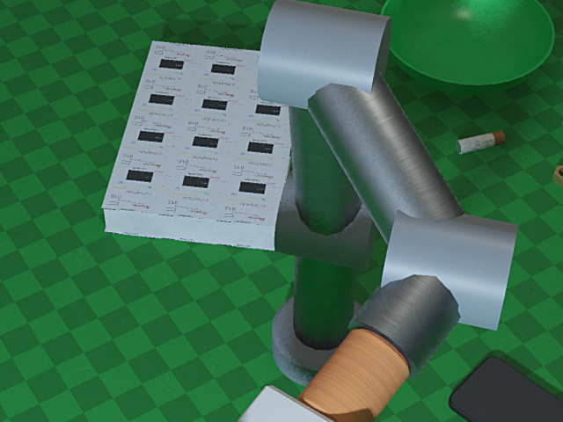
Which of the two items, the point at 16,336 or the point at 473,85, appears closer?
the point at 16,336

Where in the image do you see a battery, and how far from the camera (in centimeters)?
(480, 141), 130.9 centimeters

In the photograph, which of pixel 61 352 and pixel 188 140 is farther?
pixel 188 140

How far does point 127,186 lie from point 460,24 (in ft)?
1.482

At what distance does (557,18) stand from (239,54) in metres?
0.380

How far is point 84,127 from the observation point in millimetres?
1334

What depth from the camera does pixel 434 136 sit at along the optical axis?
1.331 metres

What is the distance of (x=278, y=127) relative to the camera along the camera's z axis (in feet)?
4.221

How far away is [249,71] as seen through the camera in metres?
1.343

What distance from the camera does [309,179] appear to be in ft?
3.009

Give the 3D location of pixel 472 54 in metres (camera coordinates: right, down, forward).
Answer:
(0.212, -0.174, 1.414)

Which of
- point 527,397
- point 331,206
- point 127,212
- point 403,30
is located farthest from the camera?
point 403,30

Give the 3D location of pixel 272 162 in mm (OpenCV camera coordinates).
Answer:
(-9, -48, 1254)

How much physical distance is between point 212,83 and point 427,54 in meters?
0.252

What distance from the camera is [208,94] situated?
51.92 inches

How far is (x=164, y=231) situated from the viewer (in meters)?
1.226

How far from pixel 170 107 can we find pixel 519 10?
414 millimetres

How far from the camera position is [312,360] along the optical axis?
1.093 metres
